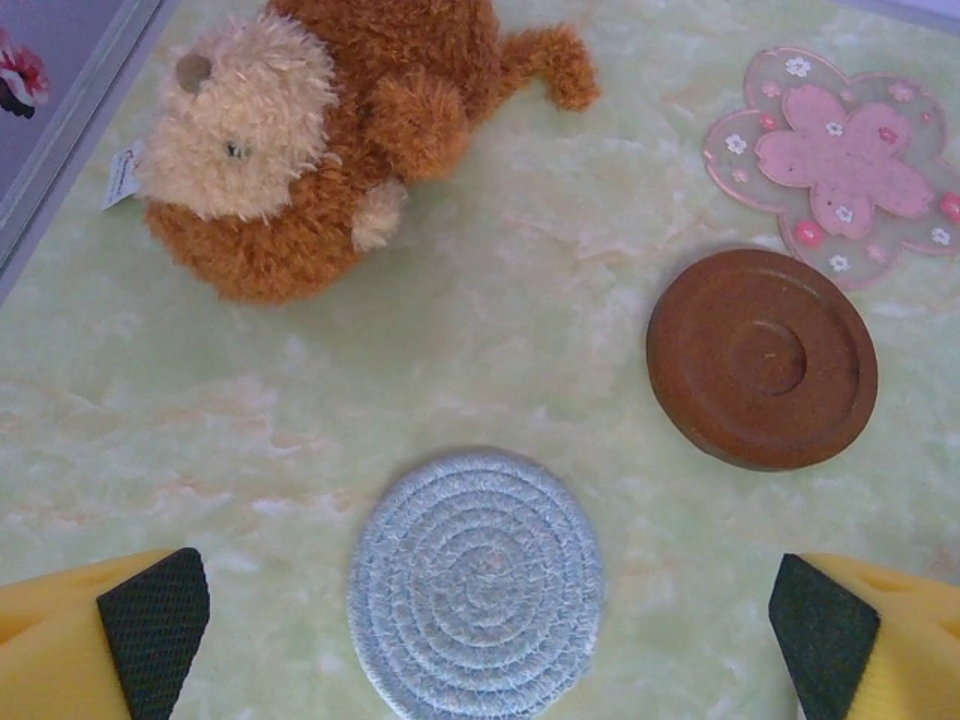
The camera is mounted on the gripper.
Operator: When listing objects in order starting from the image's right edge, does the brown plush monkey come before or after the gripper?
Robot: after
Operator: If the gripper must move toward the brown plush monkey, should it shift right or left in the camera image?
Robot: left
